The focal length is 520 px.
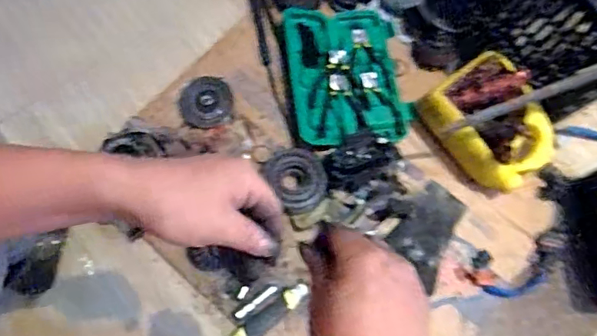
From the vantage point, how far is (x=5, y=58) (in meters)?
1.100

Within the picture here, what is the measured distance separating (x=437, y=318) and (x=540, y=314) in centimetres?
17.1

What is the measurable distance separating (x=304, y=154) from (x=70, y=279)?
0.446 meters

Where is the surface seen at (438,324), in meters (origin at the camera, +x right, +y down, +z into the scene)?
(0.228, 0.257, 0.875)

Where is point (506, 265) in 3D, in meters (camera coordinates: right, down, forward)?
(0.360, 0.169, 0.932)

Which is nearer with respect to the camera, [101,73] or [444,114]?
[444,114]

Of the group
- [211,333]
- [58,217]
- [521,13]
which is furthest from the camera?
[521,13]

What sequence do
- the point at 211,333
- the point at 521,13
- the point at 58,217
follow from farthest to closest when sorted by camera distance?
the point at 521,13 → the point at 211,333 → the point at 58,217

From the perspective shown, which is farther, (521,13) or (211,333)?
(521,13)

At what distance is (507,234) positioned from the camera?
950mm

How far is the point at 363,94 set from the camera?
988 mm

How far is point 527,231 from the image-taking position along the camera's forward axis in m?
0.956

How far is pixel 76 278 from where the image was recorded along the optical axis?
0.828 m

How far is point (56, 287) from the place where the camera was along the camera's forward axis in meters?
0.819

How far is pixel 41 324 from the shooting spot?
802mm

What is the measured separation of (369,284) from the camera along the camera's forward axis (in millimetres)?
320

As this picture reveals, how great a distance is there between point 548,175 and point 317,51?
48.4 cm

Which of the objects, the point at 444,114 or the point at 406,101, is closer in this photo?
the point at 444,114

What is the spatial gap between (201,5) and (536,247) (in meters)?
0.791

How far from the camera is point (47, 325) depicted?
0.805m

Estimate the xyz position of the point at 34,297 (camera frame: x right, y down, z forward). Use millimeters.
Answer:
(-427, 208, 807)

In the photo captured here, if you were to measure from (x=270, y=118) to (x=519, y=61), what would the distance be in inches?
18.67

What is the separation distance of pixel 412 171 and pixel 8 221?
2.472 ft
